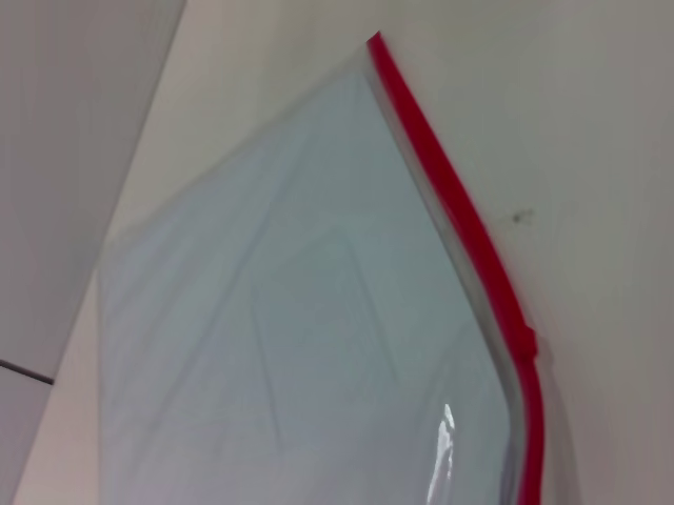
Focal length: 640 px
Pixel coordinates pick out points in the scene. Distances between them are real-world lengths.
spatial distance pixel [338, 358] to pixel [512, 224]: 9.9 cm
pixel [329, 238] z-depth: 34.2 cm
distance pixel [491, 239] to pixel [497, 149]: 4.9 cm
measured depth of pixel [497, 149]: 30.1 cm
